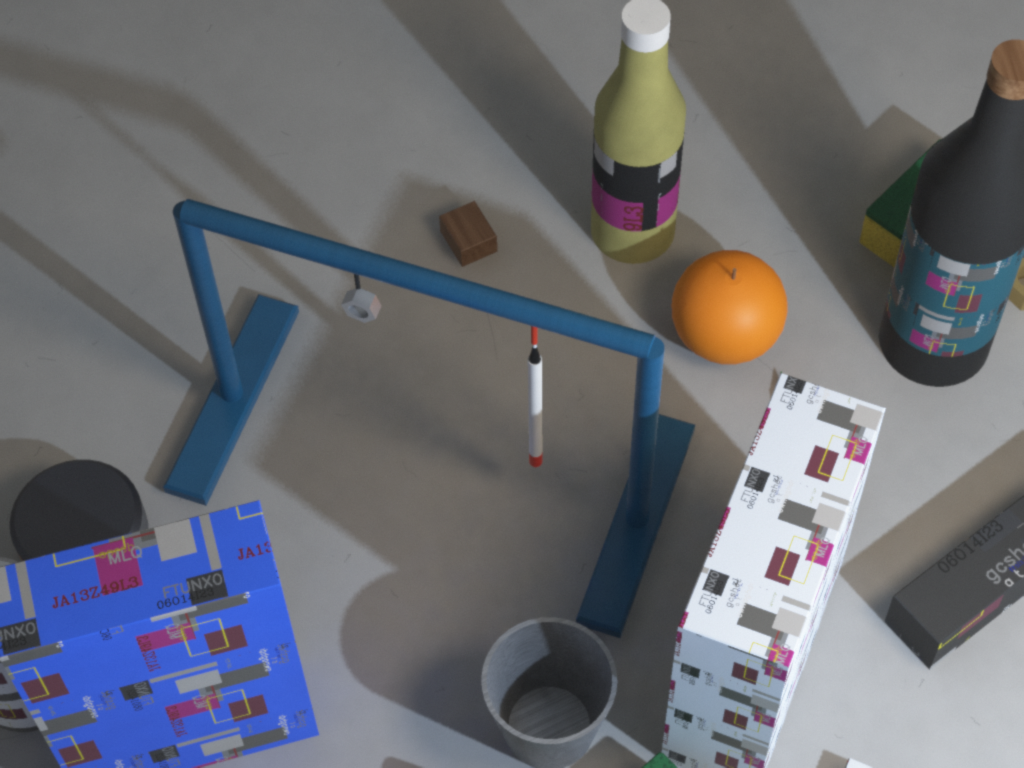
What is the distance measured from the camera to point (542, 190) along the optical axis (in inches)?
59.97

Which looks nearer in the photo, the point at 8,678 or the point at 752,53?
the point at 8,678

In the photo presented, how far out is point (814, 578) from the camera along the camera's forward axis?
1144 millimetres

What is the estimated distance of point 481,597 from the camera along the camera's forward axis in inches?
53.63

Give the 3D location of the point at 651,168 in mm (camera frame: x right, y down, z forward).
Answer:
(92, -142, 1394)

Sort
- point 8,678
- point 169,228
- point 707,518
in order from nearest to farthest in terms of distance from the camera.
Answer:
1. point 8,678
2. point 707,518
3. point 169,228

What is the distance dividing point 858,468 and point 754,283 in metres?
0.249

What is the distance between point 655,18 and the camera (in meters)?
1.305

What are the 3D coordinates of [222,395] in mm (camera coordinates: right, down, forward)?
(-194, 8, 1420)

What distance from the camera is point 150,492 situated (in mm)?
1404

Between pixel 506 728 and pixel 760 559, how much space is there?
0.636ft

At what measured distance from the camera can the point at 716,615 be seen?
3.720ft

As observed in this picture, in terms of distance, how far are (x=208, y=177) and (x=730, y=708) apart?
1.919ft

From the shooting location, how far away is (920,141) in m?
1.541

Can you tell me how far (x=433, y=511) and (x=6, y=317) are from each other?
1.106ft

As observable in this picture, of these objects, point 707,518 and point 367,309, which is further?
point 707,518

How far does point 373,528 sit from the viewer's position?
1.388 meters
